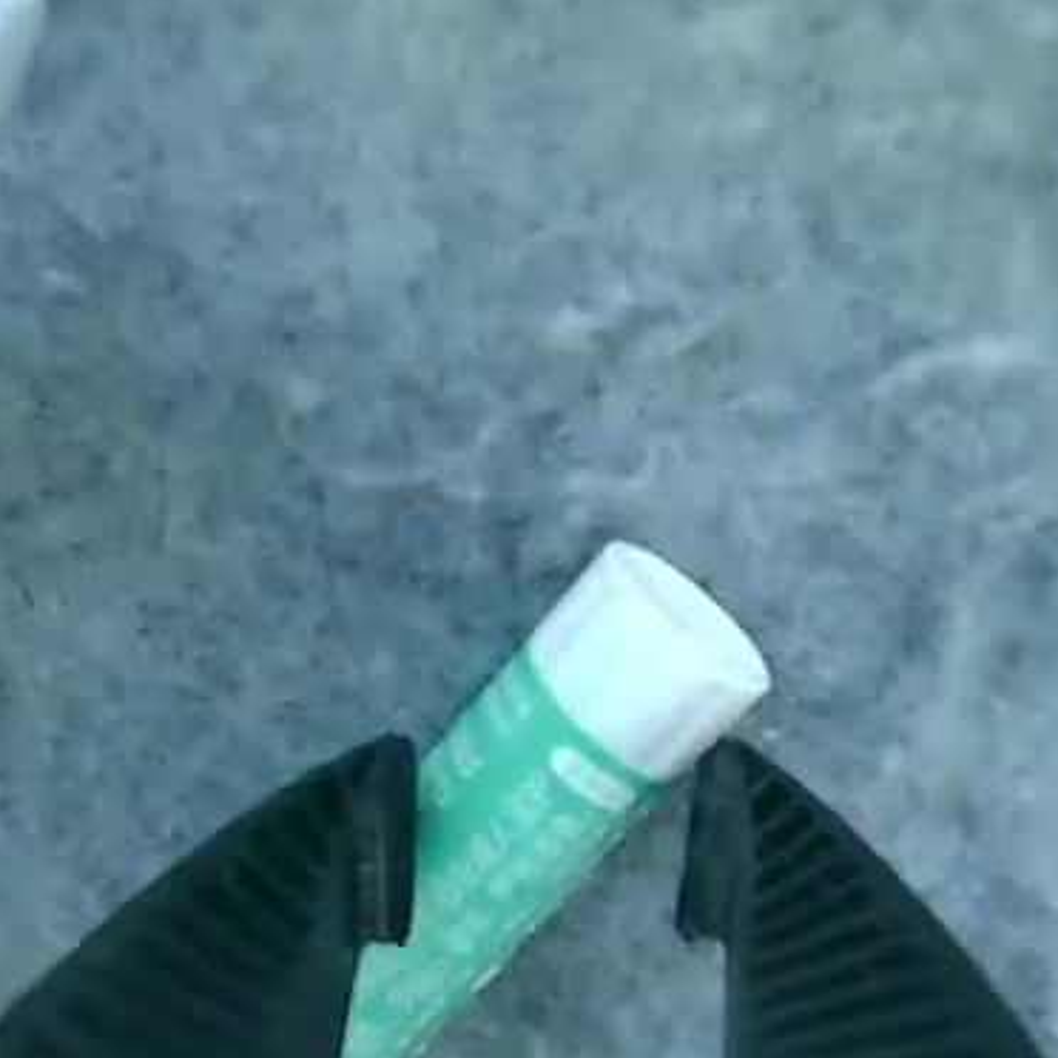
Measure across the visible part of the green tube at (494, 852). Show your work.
True size ≈ 1.8 cm
Edges: (418, 781), (555, 909)
Size in pixels = sqrt((555 - 418)^2 + (909 - 781)^2) = 187 px
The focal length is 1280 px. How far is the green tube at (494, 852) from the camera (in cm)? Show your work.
Depth = focal length * true size / size in pixels = 1280 * 1.8 / 187 = 12.3 cm
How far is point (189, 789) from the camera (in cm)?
14.5
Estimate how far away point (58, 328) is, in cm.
14.0
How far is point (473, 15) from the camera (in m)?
0.123
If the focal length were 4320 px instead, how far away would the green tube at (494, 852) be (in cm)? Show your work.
Depth = focal length * true size / size in pixels = 4320 * 1.8 / 187 = 41.6 cm
